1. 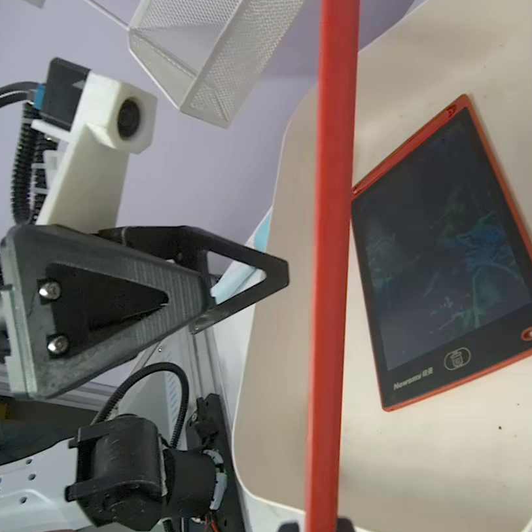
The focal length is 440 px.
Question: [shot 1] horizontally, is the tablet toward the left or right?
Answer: right

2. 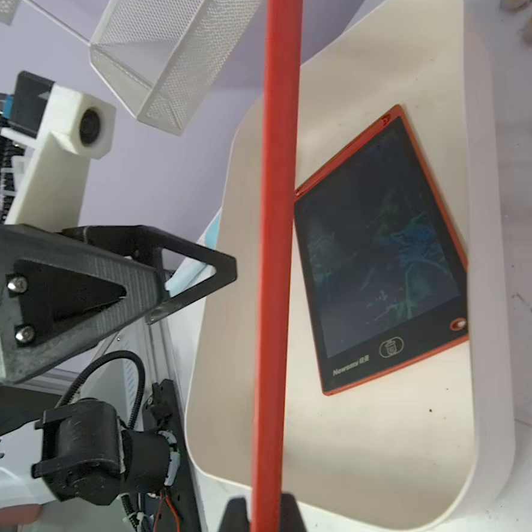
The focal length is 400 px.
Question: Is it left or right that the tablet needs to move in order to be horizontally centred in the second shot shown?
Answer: left

